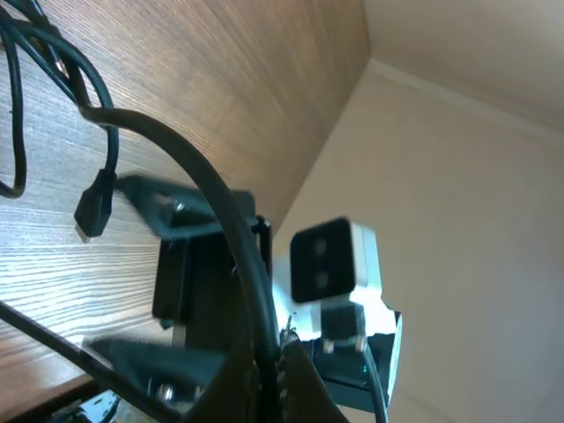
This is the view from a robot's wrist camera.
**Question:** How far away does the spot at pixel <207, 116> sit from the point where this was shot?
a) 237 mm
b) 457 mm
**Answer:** b)

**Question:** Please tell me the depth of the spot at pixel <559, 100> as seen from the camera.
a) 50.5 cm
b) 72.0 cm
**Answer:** b)

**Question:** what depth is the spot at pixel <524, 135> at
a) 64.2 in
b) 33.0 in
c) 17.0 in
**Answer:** b)

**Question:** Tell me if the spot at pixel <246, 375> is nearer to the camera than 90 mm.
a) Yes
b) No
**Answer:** a)

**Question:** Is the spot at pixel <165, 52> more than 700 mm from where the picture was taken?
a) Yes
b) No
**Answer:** b)

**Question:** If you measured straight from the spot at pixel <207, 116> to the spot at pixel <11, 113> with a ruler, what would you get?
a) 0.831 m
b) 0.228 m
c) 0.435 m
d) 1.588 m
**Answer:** b)

